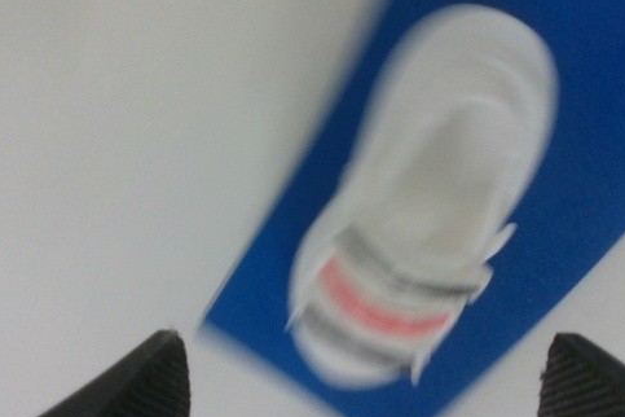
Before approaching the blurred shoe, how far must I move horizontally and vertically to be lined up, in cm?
Right: 2.8 centimetres; up: 1.6 centimetres.
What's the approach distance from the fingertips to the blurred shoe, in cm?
~7.8 centimetres.
